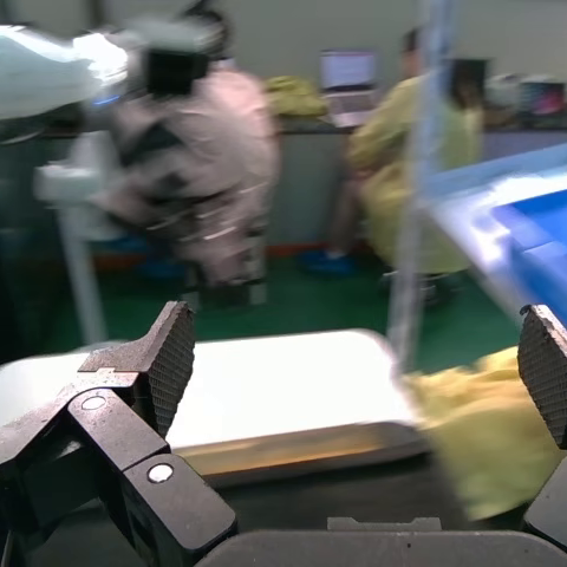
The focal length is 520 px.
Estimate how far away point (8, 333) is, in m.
1.799
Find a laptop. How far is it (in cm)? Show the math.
Position in the image: (349, 67)
Opposite edges: (348, 51), (348, 126)
Size in the image = 126 - 51 = 75 px
Real size ≈ 38.5 cm
Distance = focal length · real size / size in the image = 520 · 38.5 / 75 = 266.9 cm
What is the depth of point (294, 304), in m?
2.475
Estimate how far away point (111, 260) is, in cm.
263.6
